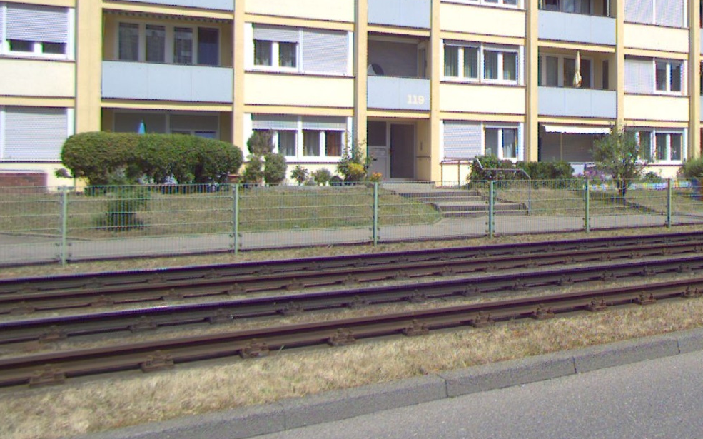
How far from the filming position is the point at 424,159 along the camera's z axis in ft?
76.5

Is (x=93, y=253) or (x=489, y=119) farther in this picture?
(x=489, y=119)

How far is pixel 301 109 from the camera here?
874 inches

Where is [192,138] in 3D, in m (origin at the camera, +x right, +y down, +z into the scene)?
(-4.03, -2.04, 19.02)

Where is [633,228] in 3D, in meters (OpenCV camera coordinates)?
(5.62, 0.21, 13.45)

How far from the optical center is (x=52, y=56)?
795 inches

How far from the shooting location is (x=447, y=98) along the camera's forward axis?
23.3 metres

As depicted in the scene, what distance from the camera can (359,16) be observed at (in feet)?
72.4

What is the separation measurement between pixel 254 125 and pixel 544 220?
34.4 feet

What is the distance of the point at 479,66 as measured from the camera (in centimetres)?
2367

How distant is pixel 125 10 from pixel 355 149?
7757 mm

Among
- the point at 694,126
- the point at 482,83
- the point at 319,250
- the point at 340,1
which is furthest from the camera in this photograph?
the point at 694,126

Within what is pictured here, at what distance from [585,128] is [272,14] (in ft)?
41.0

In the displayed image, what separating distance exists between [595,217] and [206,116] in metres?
12.2

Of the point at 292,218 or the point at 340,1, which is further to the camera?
the point at 340,1

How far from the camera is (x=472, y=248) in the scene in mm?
12199

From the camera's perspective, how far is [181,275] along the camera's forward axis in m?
10.4

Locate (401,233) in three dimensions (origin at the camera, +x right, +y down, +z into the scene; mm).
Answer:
(969, 262, 13434)

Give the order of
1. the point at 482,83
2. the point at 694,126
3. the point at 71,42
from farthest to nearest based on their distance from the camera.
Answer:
1. the point at 694,126
2. the point at 482,83
3. the point at 71,42

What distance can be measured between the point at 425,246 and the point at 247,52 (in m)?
11.8

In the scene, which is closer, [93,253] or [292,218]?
[93,253]

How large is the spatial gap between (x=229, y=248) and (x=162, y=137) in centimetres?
749

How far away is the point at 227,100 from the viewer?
21.3 meters
